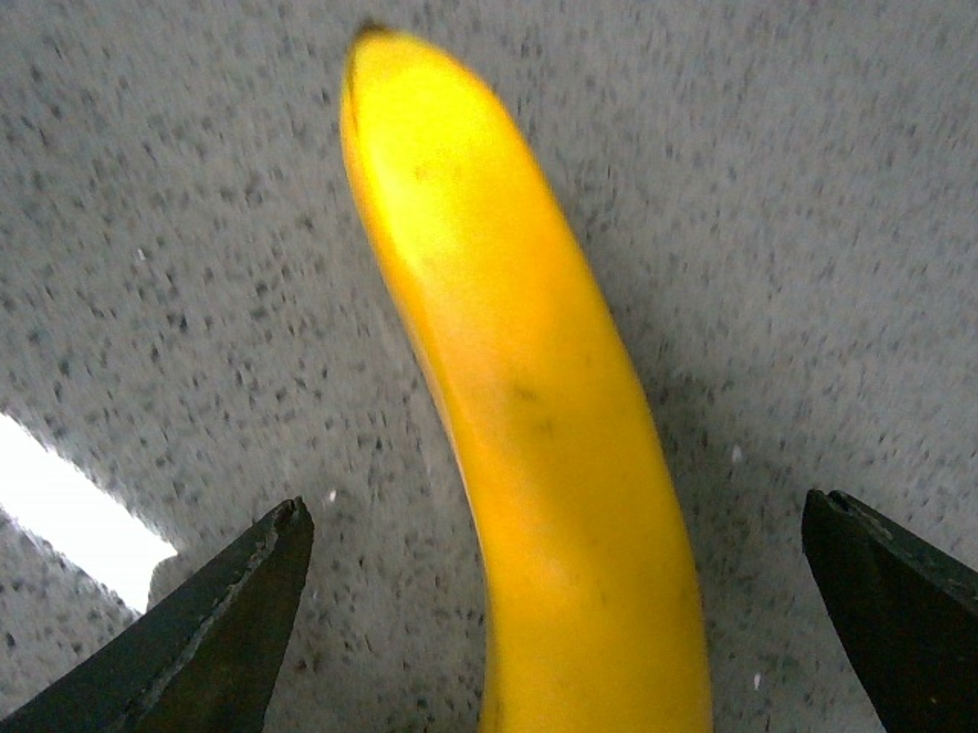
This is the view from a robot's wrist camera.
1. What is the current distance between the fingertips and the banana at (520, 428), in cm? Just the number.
2.1
